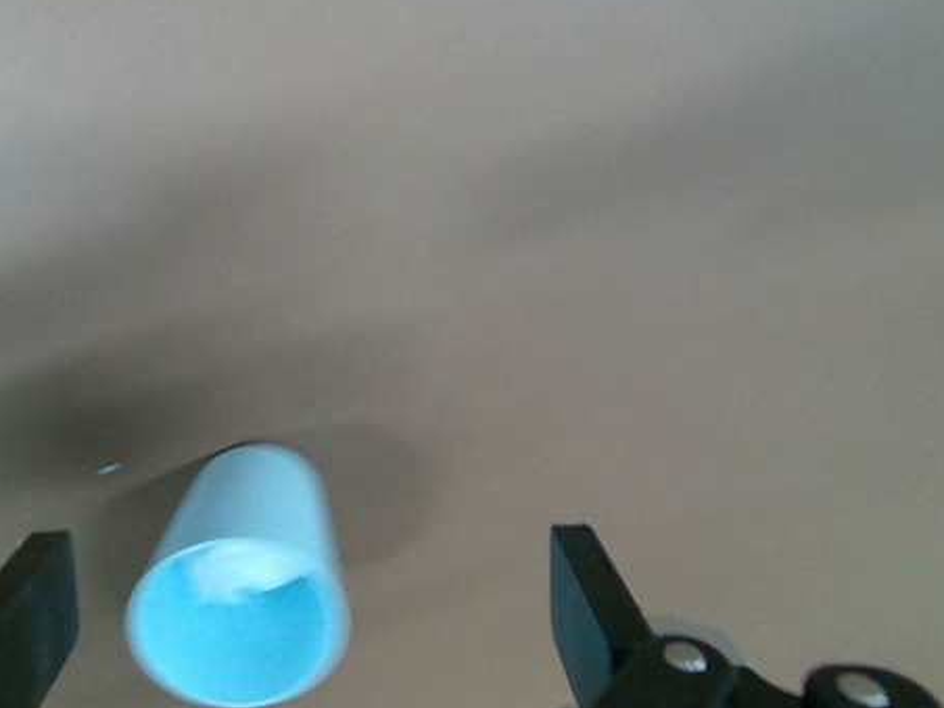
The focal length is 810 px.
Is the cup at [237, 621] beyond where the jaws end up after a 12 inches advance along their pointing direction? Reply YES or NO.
NO

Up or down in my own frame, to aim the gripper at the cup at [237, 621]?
down

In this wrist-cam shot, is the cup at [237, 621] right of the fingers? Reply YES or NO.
NO

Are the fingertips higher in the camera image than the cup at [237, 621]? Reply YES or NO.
YES

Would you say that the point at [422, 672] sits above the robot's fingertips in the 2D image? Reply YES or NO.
NO

